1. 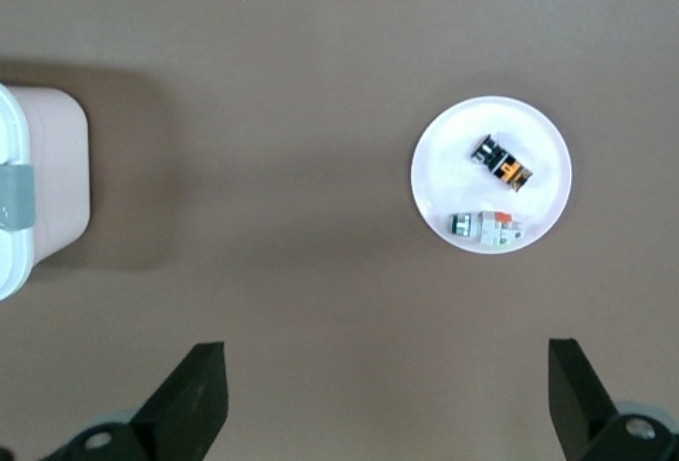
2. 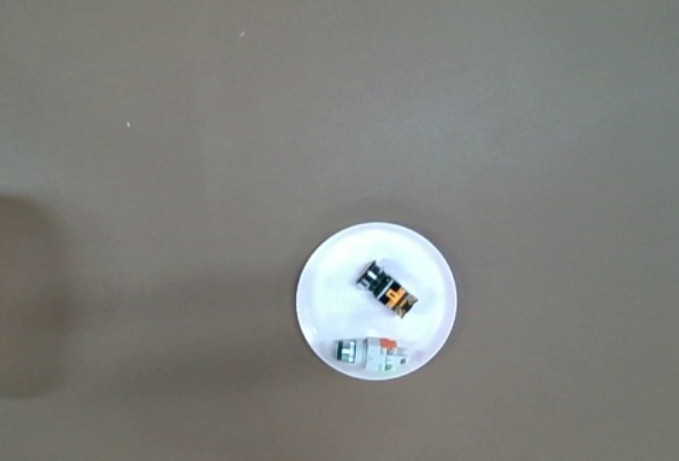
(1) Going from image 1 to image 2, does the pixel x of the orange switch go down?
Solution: Yes.
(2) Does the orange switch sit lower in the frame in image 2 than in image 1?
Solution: Yes.
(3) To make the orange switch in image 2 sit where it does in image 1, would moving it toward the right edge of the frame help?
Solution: Yes.
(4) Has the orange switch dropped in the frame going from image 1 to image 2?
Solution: Yes.
